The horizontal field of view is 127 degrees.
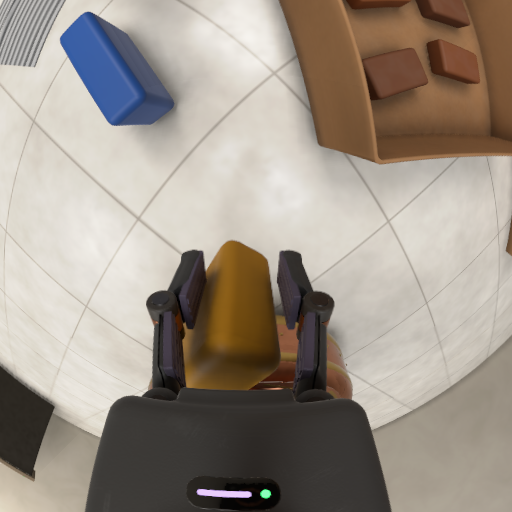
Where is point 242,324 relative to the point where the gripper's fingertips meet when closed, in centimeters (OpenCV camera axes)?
(0.3, 1.8, -3.4)

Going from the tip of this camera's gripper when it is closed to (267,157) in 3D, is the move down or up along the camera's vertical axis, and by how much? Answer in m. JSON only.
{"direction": "up", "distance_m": 0.174}

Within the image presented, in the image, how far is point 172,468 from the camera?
0.104ft

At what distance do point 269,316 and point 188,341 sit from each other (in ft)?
0.16

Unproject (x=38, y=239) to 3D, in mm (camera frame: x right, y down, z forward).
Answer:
(-553, -42, 399)

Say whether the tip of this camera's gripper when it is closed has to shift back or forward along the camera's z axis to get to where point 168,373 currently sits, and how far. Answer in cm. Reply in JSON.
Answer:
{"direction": "back", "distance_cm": 6.5}

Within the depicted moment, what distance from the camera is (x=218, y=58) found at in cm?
26.1

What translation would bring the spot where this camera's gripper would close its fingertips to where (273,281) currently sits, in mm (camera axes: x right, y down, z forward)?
(45, 40, 344)

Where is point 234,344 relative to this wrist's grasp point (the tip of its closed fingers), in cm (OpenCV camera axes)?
(0.0, 2.3, -4.4)

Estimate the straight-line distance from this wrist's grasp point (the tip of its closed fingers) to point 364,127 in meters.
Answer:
0.17

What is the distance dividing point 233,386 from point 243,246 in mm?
94

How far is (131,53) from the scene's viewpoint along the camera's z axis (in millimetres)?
193

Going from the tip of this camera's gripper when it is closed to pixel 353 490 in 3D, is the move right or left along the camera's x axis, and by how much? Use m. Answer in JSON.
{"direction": "right", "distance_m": 0.029}

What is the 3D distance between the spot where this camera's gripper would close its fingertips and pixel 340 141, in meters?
0.21

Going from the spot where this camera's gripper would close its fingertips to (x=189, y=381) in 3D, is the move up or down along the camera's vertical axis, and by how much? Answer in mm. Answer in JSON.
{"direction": "down", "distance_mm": 51}

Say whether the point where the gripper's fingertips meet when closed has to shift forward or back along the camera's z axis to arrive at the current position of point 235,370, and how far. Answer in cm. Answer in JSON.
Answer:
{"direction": "back", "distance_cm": 4.2}

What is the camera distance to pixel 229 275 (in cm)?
12.8

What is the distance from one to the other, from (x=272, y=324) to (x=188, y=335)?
0.167ft

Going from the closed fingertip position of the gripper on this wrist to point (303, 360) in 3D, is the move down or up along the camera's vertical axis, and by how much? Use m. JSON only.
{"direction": "down", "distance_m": 0.024}

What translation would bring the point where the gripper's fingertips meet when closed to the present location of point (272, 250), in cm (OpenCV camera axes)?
(4.0, -2.4, 30.6)
